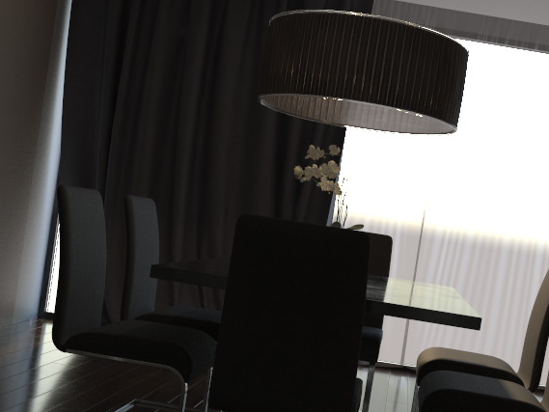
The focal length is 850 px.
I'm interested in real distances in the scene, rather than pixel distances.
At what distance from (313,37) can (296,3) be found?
3.04m

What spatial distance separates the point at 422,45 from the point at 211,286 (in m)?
1.16

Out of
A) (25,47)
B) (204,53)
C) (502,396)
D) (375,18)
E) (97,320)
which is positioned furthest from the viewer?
(204,53)

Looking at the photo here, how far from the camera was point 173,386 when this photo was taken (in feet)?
14.8

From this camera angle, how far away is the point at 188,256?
595cm

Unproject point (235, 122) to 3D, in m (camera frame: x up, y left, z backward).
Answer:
(0.58, 0.26, -5.99)

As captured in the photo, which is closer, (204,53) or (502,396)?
(502,396)

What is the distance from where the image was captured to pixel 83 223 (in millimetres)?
3131

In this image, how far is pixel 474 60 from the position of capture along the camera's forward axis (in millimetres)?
6024

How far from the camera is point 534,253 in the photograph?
6.02 meters

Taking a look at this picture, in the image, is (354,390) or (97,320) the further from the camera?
(97,320)

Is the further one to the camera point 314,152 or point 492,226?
point 492,226

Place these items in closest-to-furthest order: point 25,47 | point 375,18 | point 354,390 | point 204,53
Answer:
point 354,390 → point 375,18 → point 25,47 → point 204,53

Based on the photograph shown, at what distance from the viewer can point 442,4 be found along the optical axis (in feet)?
18.1

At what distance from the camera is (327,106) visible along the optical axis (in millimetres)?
3307

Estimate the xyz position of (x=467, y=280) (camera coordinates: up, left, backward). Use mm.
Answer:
(-531, -1385, -5983)

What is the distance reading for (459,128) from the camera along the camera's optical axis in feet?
19.8

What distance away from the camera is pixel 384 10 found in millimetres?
6125

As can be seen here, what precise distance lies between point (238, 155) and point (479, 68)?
181cm

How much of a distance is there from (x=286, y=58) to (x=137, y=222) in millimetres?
1063

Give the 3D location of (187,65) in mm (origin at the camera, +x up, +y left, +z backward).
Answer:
(947, 576, -5901)

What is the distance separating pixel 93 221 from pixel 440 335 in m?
3.48

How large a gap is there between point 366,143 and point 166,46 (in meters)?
1.53
